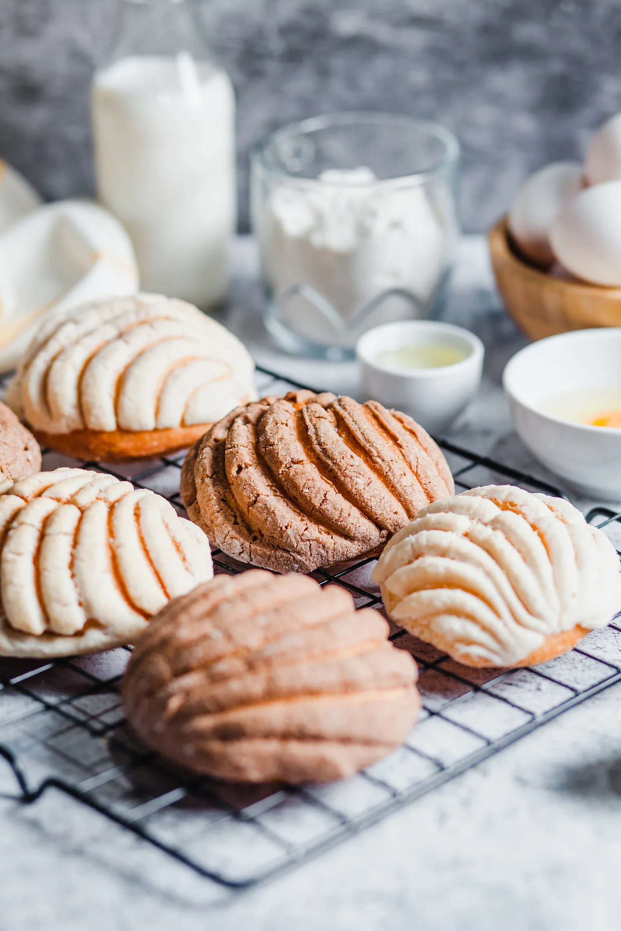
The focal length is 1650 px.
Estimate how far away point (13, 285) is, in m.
0.829
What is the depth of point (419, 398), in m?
0.737
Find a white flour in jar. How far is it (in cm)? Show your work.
Position in the image: (350, 251)
Opposite edges: (265, 268), (449, 233)
Apparent span = √((449 − 265)² + (268 − 233)²) = 187 px
Physical span ≈ 9.1 cm
Depth = focal length × physical span ÷ apparent span = 1650 × 9.1 ÷ 187 = 80.3 cm
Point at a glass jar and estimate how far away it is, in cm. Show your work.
Position in the image: (353, 226)
Opposite edges: (306, 355), (392, 114)
Apparent span = √((392 − 306)² + (355 − 114)²) = 256 px
Physical span ≈ 12.6 cm
Depth = focal length × physical span ÷ apparent span = 1650 × 12.6 ÷ 256 = 81.2 cm
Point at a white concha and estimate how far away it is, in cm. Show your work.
Position in the image: (130, 368)
Opposite edges: (15, 378), (251, 359)
Apparent span = √((251 − 15)² + (378 − 359)²) = 237 px
Physical span ≈ 10.1 cm
Depth = focal length × physical span ÷ apparent span = 1650 × 10.1 ÷ 237 = 70.3 cm
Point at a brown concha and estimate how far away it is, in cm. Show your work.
Position in the image: (271, 682)
Opposite edges: (126, 674), (416, 691)
Apparent span = √((416 − 126)² + (691 − 674)²) = 290 px
Physical span ≈ 9.7 cm
Depth = focal length × physical span ÷ apparent span = 1650 × 9.7 ÷ 290 = 55.2 cm
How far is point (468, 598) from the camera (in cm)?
58.9
